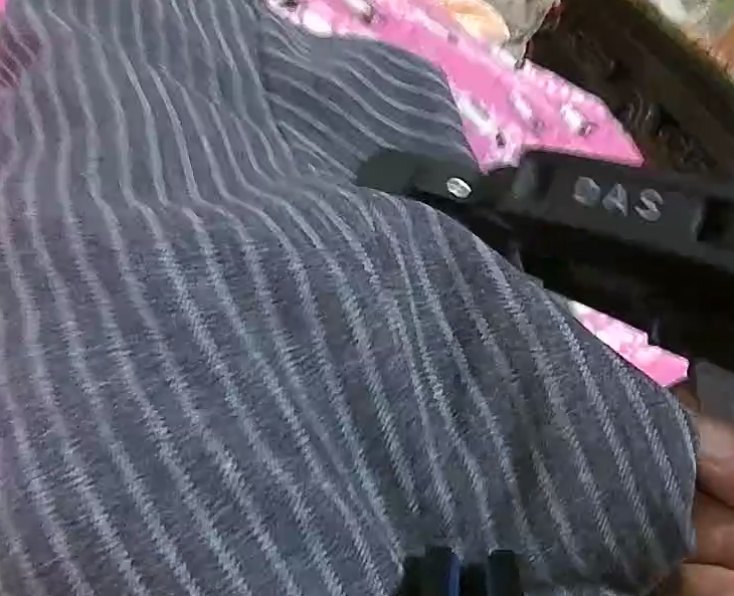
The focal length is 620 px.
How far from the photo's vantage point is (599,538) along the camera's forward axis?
0.12 m

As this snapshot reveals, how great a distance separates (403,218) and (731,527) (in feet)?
0.36

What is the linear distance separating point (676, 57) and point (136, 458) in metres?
1.20

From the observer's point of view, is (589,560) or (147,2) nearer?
(589,560)

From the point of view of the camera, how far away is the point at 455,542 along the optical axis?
0.12 meters

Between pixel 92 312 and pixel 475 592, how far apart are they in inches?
3.92

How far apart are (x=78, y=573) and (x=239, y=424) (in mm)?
42

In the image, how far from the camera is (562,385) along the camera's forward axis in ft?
0.40

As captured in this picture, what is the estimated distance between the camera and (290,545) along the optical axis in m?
0.10

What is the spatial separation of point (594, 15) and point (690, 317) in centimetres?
132.8

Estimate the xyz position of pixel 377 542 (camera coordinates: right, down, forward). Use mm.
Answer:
(1, 46, 110)

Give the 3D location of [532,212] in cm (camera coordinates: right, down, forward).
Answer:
(3.6, -2.0, 13.4)

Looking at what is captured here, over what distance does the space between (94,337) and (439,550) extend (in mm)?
85

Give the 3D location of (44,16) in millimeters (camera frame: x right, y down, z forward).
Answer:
(-128, -116, 203)

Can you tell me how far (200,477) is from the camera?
0.354ft

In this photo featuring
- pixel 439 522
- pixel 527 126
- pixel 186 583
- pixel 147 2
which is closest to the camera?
pixel 186 583

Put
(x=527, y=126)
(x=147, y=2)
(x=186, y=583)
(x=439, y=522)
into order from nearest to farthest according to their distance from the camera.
(x=186, y=583) → (x=439, y=522) → (x=147, y=2) → (x=527, y=126)

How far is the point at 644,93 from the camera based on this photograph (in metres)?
1.07

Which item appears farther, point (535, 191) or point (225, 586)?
point (535, 191)

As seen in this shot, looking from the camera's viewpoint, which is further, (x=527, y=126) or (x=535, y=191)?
(x=527, y=126)

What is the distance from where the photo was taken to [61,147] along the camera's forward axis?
0.17 m

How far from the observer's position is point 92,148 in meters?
0.17

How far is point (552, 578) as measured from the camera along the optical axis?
115mm
